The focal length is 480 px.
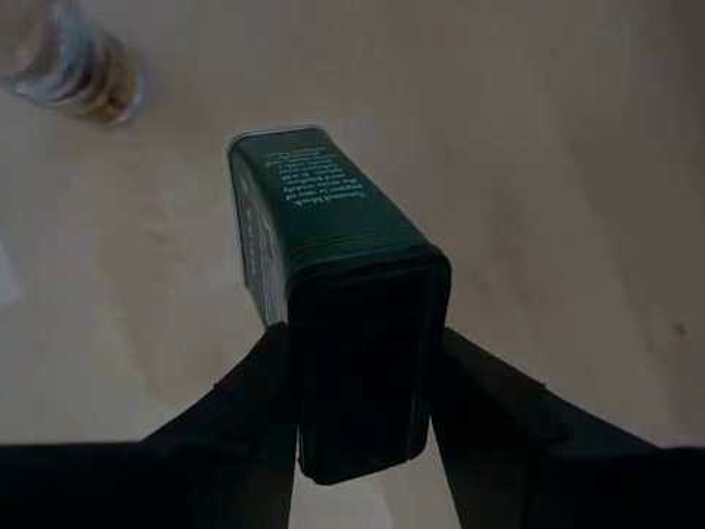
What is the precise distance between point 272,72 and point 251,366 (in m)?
0.17

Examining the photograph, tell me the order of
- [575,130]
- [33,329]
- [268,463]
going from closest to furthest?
[268,463], [575,130], [33,329]

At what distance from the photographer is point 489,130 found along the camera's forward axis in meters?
0.21

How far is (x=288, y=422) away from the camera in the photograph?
0.08 meters

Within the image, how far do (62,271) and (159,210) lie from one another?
0.194 ft

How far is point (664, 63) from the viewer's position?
0.659ft

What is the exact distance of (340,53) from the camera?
208mm

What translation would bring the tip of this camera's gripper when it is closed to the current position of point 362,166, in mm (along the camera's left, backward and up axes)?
(-1, -102, 62)

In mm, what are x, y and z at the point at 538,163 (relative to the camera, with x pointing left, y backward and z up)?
(-78, -206, 43)

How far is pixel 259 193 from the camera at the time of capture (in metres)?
0.11

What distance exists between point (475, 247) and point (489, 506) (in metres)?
0.15

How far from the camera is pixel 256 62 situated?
211 mm

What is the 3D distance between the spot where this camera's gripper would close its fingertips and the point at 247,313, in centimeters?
12.1

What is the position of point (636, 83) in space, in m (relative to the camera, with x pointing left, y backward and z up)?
(-0.116, -0.202, 0.074)

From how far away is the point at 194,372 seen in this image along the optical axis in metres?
0.22

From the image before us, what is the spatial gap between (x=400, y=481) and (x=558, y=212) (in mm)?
139

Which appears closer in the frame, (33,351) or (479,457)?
(479,457)

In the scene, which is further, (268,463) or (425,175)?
(425,175)

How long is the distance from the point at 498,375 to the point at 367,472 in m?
0.04

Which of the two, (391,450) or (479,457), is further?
(391,450)

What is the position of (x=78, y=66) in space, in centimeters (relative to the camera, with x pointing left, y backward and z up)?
(10.4, -17.3, 7.5)

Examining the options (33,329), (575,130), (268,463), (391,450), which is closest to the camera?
(268,463)

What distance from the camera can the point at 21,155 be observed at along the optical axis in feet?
0.72

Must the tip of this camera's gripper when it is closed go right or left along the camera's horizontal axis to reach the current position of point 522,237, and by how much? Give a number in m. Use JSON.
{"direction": "right", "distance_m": 0.069}

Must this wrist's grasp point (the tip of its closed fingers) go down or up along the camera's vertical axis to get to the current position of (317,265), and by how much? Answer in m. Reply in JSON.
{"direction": "up", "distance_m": 0.019}

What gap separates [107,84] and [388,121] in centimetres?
11.9

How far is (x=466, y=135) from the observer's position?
0.21m
